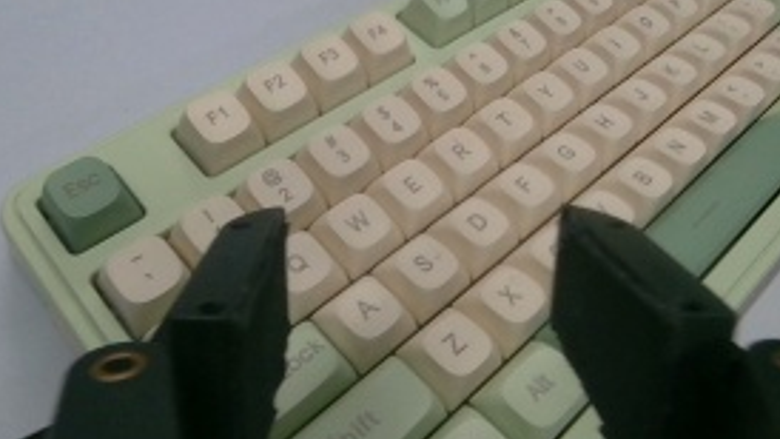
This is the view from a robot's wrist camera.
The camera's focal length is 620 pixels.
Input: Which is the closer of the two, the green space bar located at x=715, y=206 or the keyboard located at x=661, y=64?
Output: Between the green space bar located at x=715, y=206 and the keyboard located at x=661, y=64, the one closer to the camera is the green space bar.
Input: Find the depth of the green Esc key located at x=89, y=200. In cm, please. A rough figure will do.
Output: The green Esc key located at x=89, y=200 lies at roughly 14 cm from the camera.
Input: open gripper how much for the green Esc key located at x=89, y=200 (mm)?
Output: A grasp on the green Esc key located at x=89, y=200 requires a jaw opening of about 19 mm.
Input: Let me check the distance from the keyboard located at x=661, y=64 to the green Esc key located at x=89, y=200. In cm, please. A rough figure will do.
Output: The distance of the keyboard located at x=661, y=64 from the green Esc key located at x=89, y=200 is about 18 cm.
